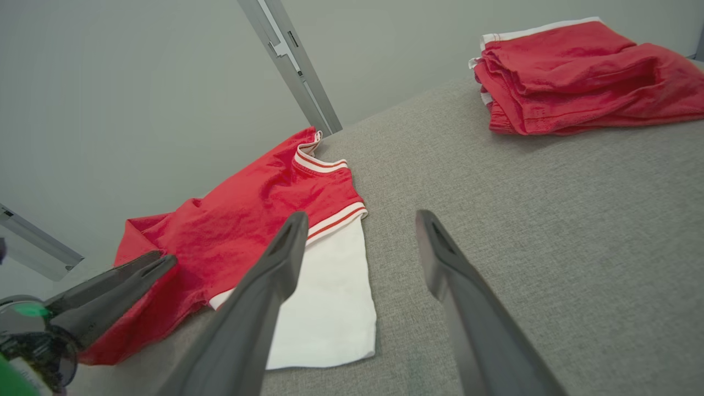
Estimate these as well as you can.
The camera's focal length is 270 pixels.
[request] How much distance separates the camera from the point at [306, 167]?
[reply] 34.1 centimeters
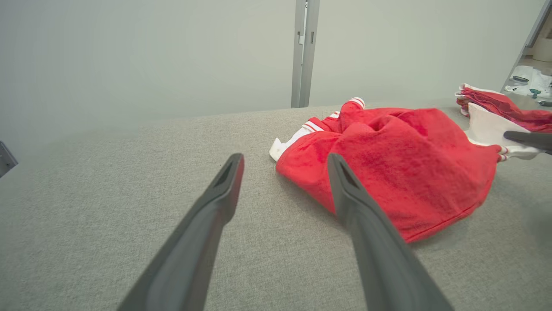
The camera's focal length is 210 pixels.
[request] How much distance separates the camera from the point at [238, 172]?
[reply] 9.4 centimeters
